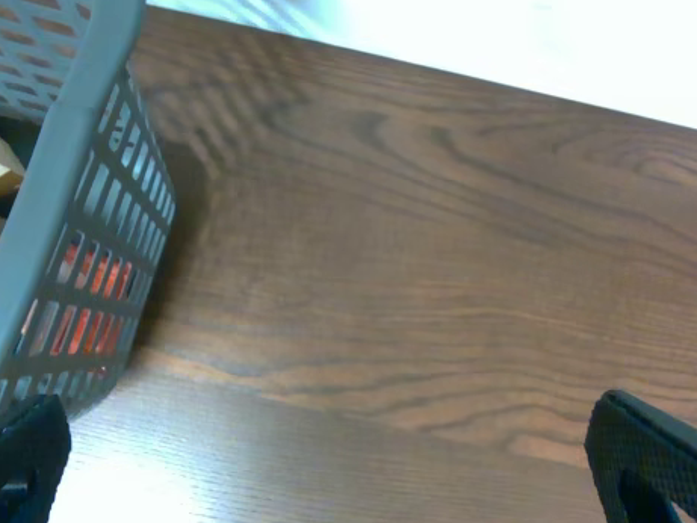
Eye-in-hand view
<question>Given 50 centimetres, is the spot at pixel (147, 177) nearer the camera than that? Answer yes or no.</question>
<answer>Yes.</answer>
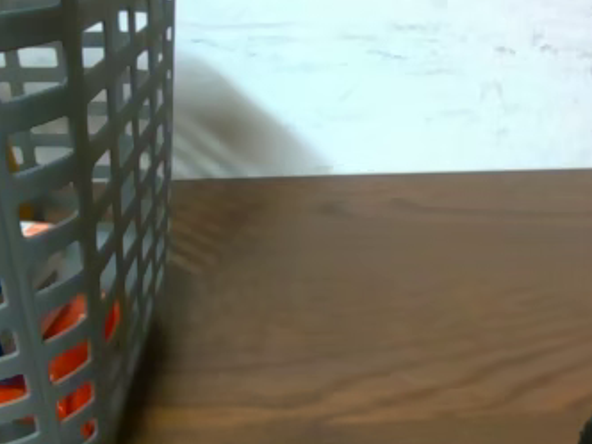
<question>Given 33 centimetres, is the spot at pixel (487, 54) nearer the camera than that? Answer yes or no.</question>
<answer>No.</answer>
